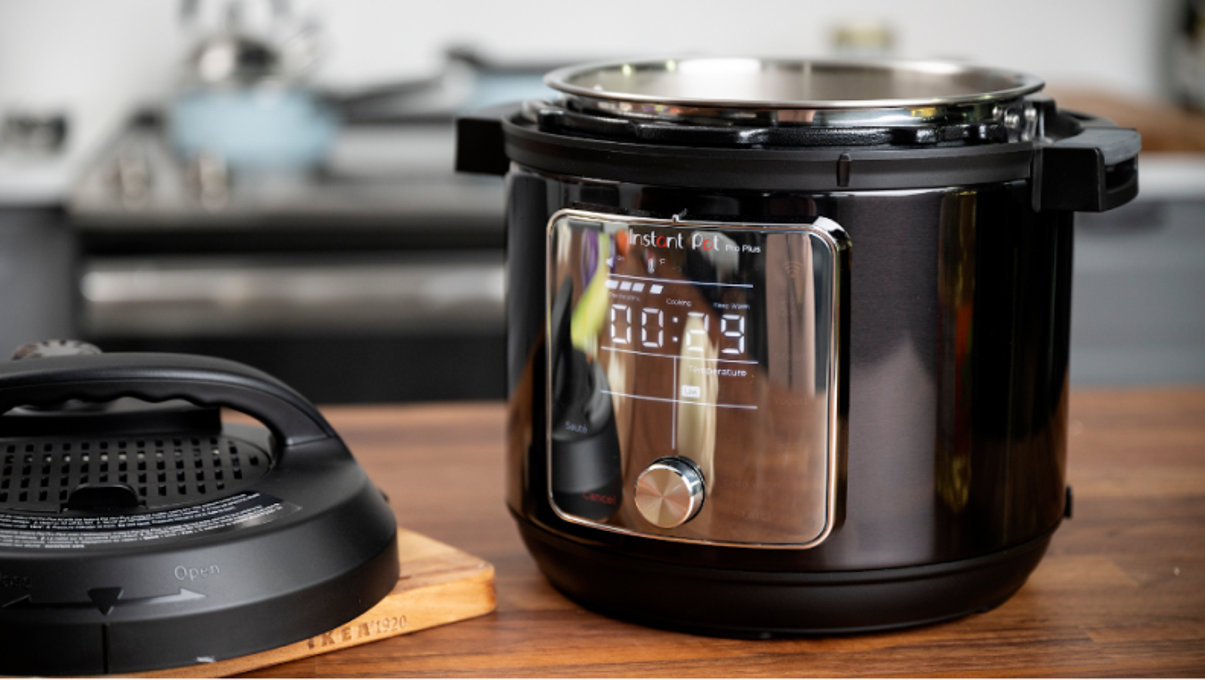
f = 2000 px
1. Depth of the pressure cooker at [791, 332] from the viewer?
Approximately 893 millimetres.
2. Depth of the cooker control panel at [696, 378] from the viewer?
Approximately 907 millimetres.
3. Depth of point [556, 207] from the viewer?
Approximately 940 millimetres.
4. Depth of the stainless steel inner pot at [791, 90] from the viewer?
Approximately 1106 millimetres.
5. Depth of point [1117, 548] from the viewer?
Approximately 1077 millimetres.
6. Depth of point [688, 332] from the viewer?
Approximately 904 millimetres.
